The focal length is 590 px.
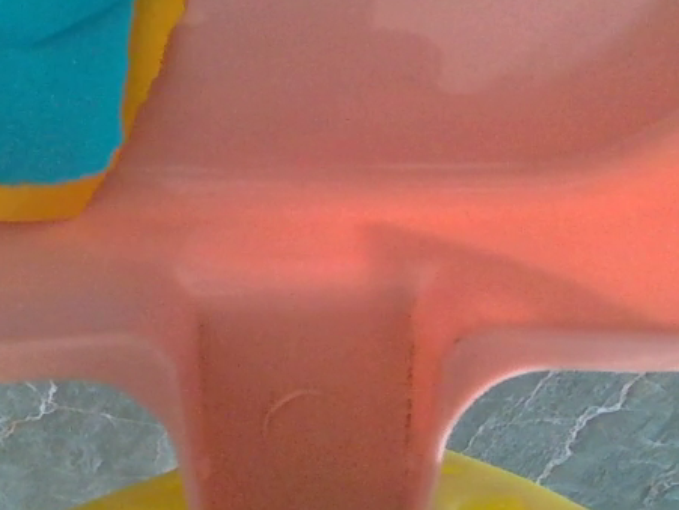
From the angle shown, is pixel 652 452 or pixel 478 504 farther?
pixel 652 452

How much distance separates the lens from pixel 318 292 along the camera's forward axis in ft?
0.197

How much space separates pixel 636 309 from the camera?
0.209 feet

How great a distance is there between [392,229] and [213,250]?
0.021m

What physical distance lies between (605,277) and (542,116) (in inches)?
0.94

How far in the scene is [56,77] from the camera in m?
0.064

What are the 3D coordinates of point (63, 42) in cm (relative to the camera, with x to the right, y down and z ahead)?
(-3.0, -2.3, 6.3)

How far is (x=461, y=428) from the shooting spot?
13.0 centimetres

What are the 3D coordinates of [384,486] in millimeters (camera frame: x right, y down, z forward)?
(5, 26, 66)

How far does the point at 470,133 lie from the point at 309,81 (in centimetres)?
2.2

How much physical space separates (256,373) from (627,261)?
4.3 cm

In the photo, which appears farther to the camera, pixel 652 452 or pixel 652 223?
pixel 652 452

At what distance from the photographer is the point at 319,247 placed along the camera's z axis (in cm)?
6.5

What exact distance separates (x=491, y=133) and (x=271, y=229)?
3.3 centimetres

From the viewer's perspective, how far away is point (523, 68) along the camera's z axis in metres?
0.077

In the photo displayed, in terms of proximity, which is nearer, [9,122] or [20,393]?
[9,122]

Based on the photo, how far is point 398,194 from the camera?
75 mm

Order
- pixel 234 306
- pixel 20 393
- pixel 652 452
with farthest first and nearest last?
pixel 652 452 → pixel 20 393 → pixel 234 306

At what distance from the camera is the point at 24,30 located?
0.199 ft

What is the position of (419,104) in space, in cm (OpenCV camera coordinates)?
(1.0, -1.9, 7.7)

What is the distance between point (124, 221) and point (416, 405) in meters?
0.039

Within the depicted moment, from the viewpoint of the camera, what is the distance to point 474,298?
62 millimetres

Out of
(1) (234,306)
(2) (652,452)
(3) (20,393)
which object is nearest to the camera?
(1) (234,306)
